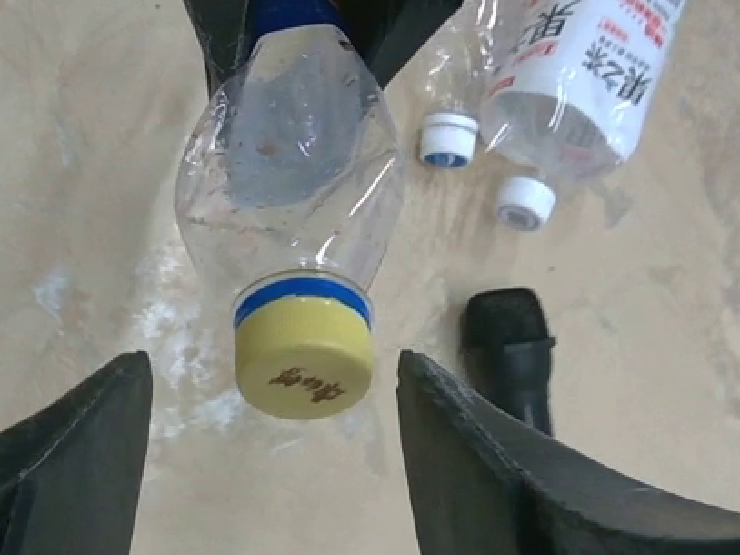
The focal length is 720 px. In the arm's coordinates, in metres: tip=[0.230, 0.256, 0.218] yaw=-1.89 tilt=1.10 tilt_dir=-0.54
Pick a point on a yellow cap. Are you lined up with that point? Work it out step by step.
Yellow cap: at (304, 359)
Where the gripper would land if it went straight down: (273, 370)
Error right in the picture ≈ 0.004 m
Error up in the picture ≈ 0.001 m
Picture right, in the arm's axes = (cos(yaw), sin(yaw)) = (cos(-1.89), sin(-1.89)) = (-0.314, -0.949)
Picture up, in the arm's axes = (-sin(yaw), cos(yaw)) = (0.949, -0.314)
Move = error right × picture right + error up × picture up = 0.004 × (-0.314, -0.949) + 0.001 × (0.949, -0.314) = (0.000, -0.004) m
New position = tip + move = (0.230, 0.256) + (0.000, -0.004) = (0.230, 0.252) m
Distance to move = √(0.000² + (-0.004)²) = 0.004 m
Lined up (within 0.02 m)? 0.004 < 0.02, so yes
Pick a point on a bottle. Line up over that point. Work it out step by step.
Bottle: at (291, 168)
Where the gripper would land if it went straight down: (273, 370)
Error right in the picture ≈ 0.009 m
Error up in the picture ≈ 0.048 m
Picture right, in the arm's axes = (cos(yaw), sin(yaw)) = (cos(-1.89), sin(-1.89)) = (-0.314, -0.949)
Picture up, in the arm's axes = (-sin(yaw), cos(yaw)) = (0.949, -0.314)
Move = error right × picture right + error up × picture up = 0.009 × (-0.314, -0.949) + 0.048 × (0.949, -0.314) = (0.043, -0.024) m
New position = tip + move = (0.230, 0.256) + (0.043, -0.024) = (0.273, 0.232) m
Distance to move = √(0.043² + (-0.024)²) = 0.049 m
Lined up before moving (within 0.02 m)? 0.049 ≥ 0.02, so no
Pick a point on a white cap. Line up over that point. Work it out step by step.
White cap: at (526, 201)
Where the gripper would land if it went straight down: (273, 370)
Error right in the picture ≈ 0.212 m
Error up in the picture ≈ 0.103 m
Picture right, in the arm's axes = (cos(yaw), sin(yaw)) = (cos(-1.89), sin(-1.89)) = (-0.314, -0.949)
Picture up, in the arm's axes = (-sin(yaw), cos(yaw)) = (0.949, -0.314)
Move = error right × picture right + error up × picture up = 0.212 × (-0.314, -0.949) + 0.103 × (0.949, -0.314) = (0.031, -0.234) m
New position = tip + move = (0.230, 0.256) + (0.031, -0.234) = (0.261, 0.022) m
Distance to move = √(0.031² + (-0.234)²) = 0.236 m
Lined up before moving (within 0.02 m)? 0.236 ≥ 0.02, so no
